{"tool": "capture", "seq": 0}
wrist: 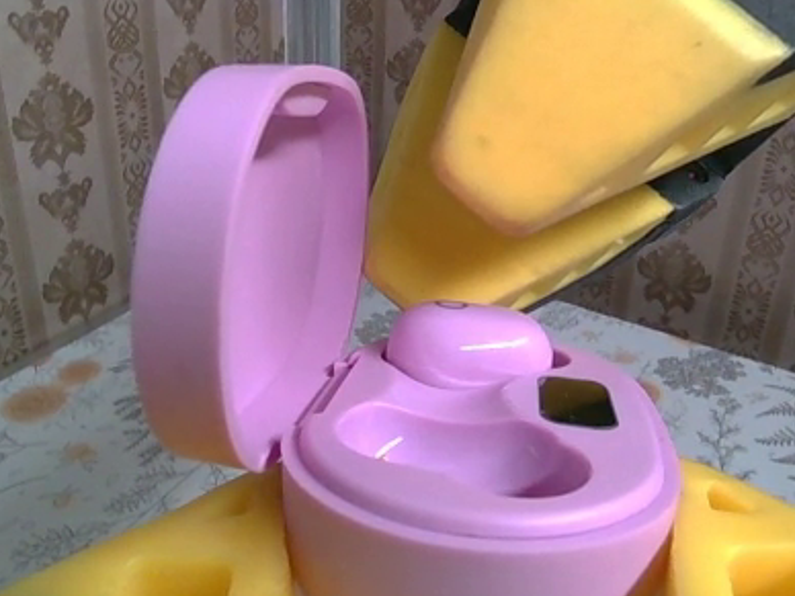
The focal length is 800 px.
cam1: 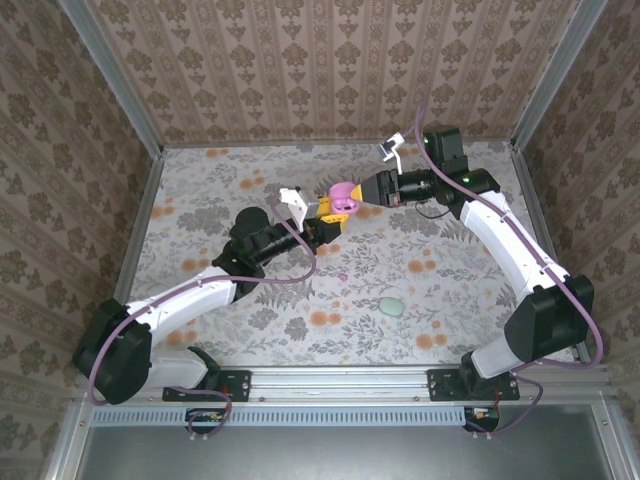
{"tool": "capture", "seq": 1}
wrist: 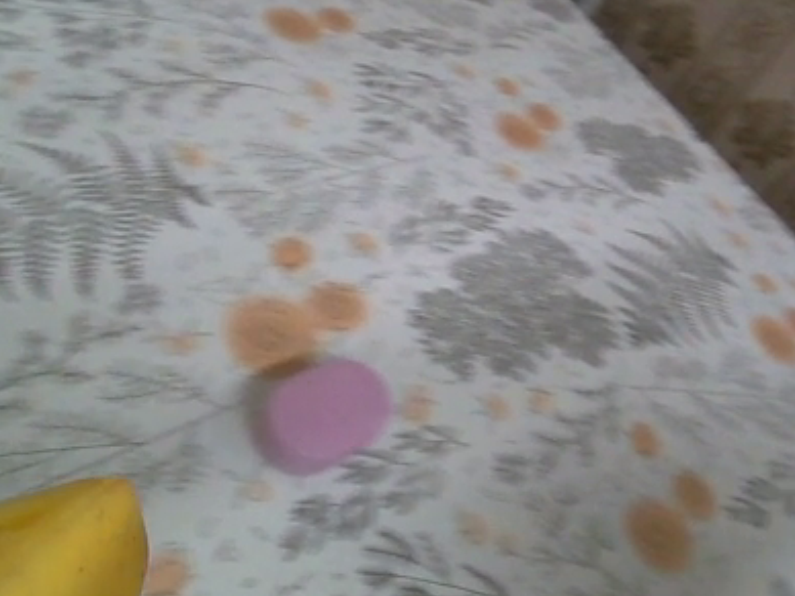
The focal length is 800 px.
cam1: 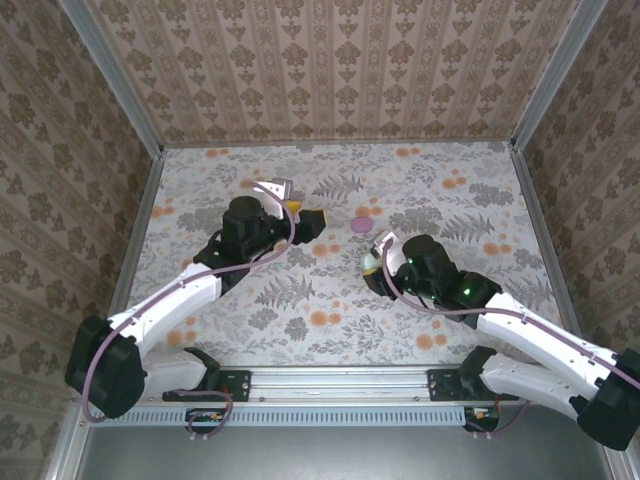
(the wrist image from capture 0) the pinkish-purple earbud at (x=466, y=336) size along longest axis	0.8 inches
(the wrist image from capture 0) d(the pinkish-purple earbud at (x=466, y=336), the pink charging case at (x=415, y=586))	1.4 inches
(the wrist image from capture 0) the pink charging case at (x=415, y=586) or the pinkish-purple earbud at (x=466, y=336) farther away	The pinkish-purple earbud
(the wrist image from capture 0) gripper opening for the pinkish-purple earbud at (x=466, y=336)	0.4 inches
